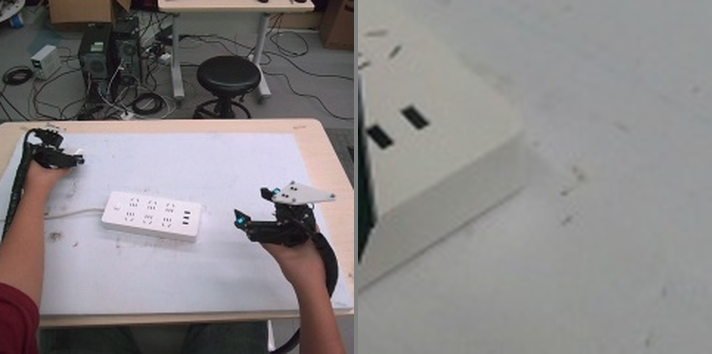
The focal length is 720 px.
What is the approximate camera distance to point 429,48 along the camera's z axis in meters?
0.270

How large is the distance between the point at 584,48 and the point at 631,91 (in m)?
0.033

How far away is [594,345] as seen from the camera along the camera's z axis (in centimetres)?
22.5

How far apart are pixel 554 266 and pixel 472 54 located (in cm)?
11.4

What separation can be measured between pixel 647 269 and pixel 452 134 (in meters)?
0.080

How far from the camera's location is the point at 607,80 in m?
0.303

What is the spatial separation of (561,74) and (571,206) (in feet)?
0.234

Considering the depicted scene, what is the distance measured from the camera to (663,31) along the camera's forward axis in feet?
1.066

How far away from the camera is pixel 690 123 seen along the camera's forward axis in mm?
287

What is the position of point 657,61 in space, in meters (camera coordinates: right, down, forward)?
(0.054, -0.051, 0.311)

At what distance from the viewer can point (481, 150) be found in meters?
0.238

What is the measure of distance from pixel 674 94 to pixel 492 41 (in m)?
0.084

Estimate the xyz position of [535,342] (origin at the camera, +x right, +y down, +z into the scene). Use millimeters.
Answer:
(0, 51, 226)

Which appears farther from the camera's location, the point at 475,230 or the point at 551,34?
the point at 551,34

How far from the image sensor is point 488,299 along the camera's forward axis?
23.6 cm

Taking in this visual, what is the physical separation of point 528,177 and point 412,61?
6.0 centimetres

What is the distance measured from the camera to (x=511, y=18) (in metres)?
0.330

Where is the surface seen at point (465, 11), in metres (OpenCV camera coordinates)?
(-0.032, -0.077, 0.334)

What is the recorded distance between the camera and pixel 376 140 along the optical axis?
241 millimetres

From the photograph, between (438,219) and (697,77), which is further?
(697,77)
